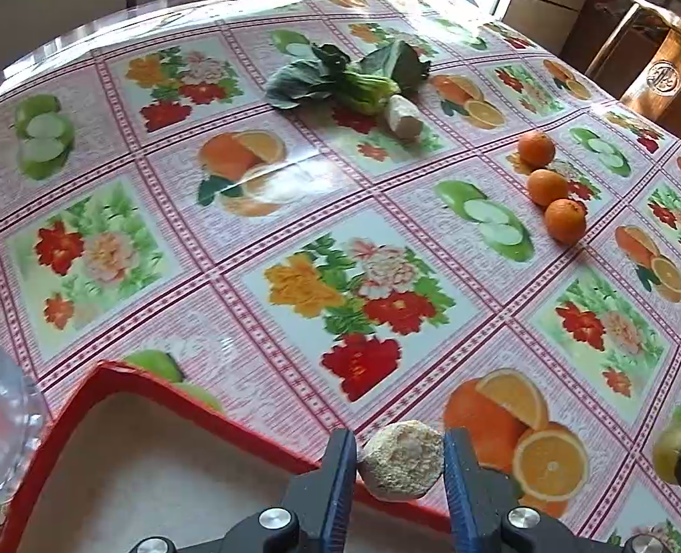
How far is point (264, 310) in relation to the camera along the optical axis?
0.220 m

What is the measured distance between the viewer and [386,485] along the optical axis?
10.6cm

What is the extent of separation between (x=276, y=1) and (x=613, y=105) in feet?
1.631

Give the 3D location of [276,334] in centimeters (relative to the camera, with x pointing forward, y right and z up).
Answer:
(21.2, -3.4, -3.0)

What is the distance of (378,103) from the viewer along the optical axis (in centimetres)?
33.2

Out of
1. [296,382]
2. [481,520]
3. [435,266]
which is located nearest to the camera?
[481,520]

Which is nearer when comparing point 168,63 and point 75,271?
point 75,271

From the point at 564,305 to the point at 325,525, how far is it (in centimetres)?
24.0

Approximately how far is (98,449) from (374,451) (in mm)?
133

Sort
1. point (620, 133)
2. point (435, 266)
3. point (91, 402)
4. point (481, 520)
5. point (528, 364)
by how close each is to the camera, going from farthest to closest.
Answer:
1. point (620, 133)
2. point (435, 266)
3. point (528, 364)
4. point (91, 402)
5. point (481, 520)

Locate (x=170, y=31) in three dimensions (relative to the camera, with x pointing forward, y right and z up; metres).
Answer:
(0.321, -0.169, 0.239)

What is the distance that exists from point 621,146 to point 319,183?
392mm

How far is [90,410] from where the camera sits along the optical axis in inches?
6.19

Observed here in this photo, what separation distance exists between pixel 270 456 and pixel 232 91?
0.956ft

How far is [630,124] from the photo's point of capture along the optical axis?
0.448 meters

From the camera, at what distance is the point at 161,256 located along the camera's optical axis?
0.233m

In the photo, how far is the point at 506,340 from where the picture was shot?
0.227m

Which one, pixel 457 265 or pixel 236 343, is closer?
pixel 236 343

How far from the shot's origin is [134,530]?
5.50 inches

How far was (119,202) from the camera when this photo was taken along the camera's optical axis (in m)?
0.248

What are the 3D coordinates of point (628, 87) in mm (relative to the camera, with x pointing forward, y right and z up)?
(935, 835, 619)

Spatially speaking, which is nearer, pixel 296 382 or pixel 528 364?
pixel 296 382

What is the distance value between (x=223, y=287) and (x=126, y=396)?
0.268ft
